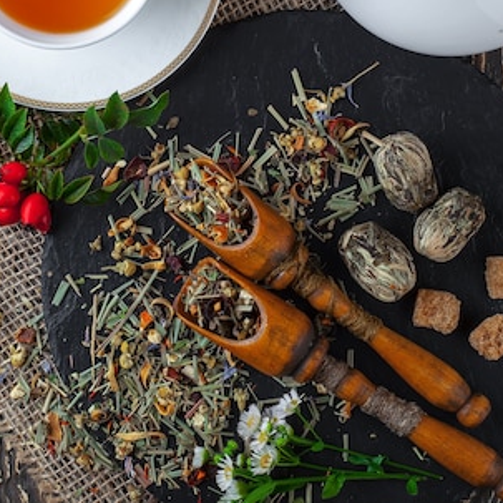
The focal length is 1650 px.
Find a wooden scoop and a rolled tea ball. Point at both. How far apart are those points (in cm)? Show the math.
Wooden scoop: pixel (326, 296), depth ≈ 79.9 cm
Rolled tea ball: pixel (377, 261), depth ≈ 79.9 cm
Offset in the image plane ≈ 3.0 cm
Depth offset = 79.9 - 79.9 = 0.0 cm
Straight-line distance = √(offset in the image plane² + depth offset²) = √(3.0² + 0.0²) = 3.0 cm
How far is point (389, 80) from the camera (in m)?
0.827
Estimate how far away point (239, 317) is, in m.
0.804
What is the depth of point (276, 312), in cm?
78.4
